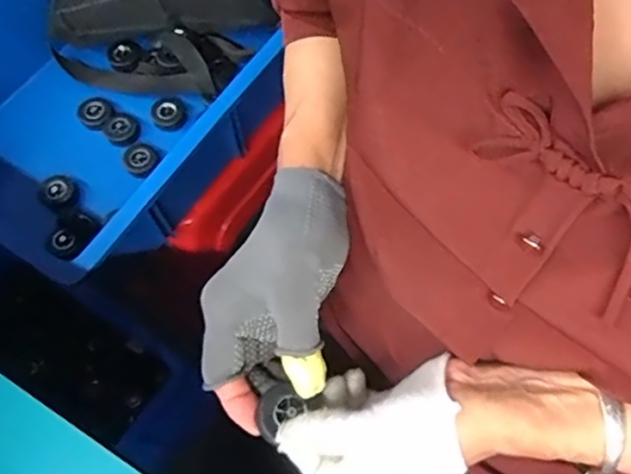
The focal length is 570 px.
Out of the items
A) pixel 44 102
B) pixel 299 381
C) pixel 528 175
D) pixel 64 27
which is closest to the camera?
pixel 528 175

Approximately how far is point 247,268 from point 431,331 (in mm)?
123

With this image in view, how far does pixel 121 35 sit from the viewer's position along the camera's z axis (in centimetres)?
69.6

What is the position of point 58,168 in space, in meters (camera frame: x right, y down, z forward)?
(-0.326, -0.087, 0.772)

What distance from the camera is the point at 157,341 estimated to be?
2.561 ft

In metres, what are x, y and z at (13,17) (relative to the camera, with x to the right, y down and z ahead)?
(-0.326, -0.239, 0.664)

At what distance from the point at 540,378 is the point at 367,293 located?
124mm

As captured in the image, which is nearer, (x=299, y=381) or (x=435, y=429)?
(x=435, y=429)

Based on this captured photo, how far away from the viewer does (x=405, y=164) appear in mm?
291

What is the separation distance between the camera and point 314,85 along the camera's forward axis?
1.333 feet

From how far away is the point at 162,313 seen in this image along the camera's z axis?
0.785 meters

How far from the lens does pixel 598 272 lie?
23.9 centimetres

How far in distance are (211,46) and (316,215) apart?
0.407 meters

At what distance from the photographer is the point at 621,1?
0.602ft

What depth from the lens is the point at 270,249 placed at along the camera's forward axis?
37.0 centimetres

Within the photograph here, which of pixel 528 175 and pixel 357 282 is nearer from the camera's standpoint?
pixel 528 175

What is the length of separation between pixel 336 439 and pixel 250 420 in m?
0.058

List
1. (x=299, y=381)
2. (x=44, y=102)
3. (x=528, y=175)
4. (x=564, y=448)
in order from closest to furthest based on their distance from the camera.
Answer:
(x=528, y=175), (x=564, y=448), (x=299, y=381), (x=44, y=102)

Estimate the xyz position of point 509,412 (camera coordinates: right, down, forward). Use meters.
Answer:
(0.108, 0.098, 0.308)

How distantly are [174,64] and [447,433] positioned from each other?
1.753 feet

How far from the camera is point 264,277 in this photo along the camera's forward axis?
364mm

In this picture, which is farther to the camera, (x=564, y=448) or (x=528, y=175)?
(x=564, y=448)

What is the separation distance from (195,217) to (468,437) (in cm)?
43.1
